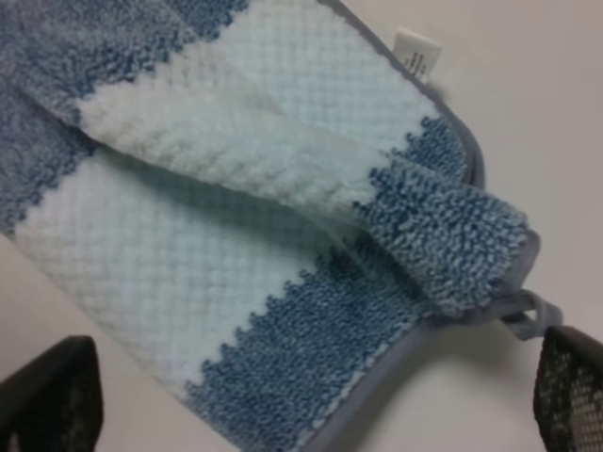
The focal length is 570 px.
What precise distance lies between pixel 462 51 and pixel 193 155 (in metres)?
0.14

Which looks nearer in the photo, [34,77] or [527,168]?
[34,77]

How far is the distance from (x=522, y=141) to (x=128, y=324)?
0.19 meters

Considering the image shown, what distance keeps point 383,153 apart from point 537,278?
0.12 meters

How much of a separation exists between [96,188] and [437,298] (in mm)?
131

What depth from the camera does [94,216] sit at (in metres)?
0.22

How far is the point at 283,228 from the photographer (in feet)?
0.75

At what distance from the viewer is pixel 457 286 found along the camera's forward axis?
6.88 inches

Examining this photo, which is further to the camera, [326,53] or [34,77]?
[326,53]

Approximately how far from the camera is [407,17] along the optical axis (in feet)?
0.84

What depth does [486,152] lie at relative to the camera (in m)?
0.26

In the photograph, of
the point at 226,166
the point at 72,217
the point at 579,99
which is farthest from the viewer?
the point at 579,99

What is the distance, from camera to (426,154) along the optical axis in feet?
0.78

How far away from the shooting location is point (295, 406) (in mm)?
217

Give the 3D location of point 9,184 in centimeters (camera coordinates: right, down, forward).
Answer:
(-10.9, -1.6, 21.4)

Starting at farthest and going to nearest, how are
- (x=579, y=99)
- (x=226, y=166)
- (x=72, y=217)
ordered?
(x=579, y=99), (x=72, y=217), (x=226, y=166)

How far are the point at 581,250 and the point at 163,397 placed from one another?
0.633ft

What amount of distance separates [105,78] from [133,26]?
0.088 ft

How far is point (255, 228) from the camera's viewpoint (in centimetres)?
22.9

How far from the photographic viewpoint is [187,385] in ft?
0.74

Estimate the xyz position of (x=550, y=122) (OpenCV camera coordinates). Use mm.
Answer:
(110, -47, 259)

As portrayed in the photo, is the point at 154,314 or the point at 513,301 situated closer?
the point at 513,301

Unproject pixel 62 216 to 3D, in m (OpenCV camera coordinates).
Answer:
(-0.090, -0.004, 0.216)
